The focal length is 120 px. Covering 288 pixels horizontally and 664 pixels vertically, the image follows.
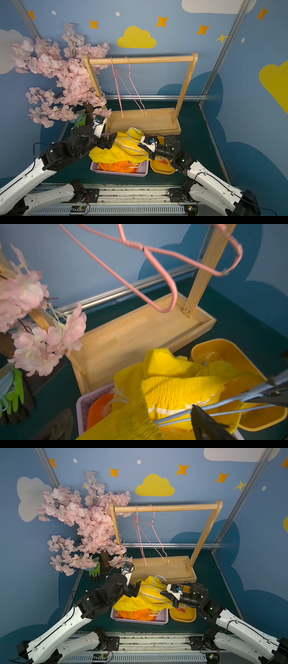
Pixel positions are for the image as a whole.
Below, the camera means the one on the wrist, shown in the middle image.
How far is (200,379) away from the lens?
244 mm

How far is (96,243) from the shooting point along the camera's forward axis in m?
0.449

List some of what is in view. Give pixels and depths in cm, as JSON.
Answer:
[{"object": "yellow tub", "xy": [231, 352], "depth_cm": 45.7}]

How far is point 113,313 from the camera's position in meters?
0.590

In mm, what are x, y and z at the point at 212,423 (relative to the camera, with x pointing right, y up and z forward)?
(42, -53, 76)

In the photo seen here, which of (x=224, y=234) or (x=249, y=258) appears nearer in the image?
(x=224, y=234)

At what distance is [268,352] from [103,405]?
62.4 cm

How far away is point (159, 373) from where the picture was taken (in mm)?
259

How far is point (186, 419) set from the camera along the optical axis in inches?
8.52

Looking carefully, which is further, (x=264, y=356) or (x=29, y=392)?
(x=264, y=356)

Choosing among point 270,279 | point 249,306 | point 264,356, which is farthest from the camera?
point 249,306

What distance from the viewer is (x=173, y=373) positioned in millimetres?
271

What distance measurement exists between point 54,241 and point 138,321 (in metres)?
0.391

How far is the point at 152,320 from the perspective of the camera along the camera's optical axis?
571 millimetres

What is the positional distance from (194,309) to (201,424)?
0.539 metres

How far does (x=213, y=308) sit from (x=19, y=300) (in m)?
0.707

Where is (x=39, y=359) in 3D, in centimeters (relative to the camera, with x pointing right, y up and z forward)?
(-16.3, -3.9, 16.8)

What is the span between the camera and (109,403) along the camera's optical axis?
284 millimetres
